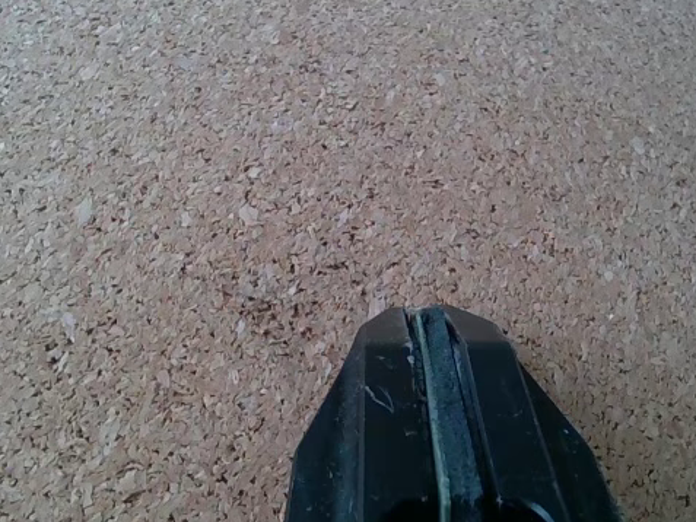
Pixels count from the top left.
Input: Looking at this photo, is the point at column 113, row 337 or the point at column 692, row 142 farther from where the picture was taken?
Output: The point at column 692, row 142
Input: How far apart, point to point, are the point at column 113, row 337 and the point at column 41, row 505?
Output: 3.0 centimetres
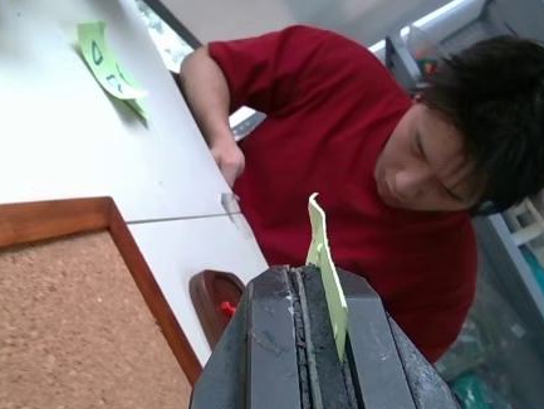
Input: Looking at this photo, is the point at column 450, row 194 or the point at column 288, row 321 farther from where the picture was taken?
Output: The point at column 450, row 194
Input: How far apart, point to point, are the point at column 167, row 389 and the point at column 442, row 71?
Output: 53.1 centimetres
